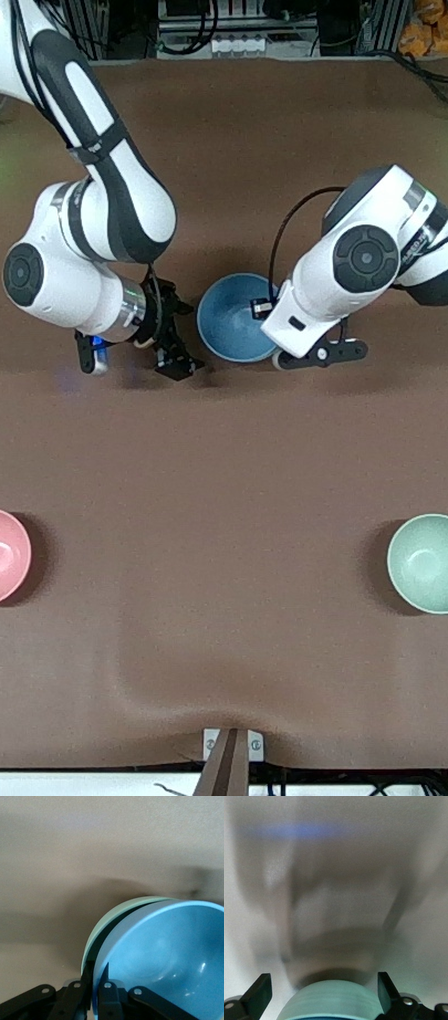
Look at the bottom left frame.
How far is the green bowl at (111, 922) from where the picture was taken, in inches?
around 6.3 inches
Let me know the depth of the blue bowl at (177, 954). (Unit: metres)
around 0.178 metres
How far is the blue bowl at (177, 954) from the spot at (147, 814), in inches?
around 5.3 inches
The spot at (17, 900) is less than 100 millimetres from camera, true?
no
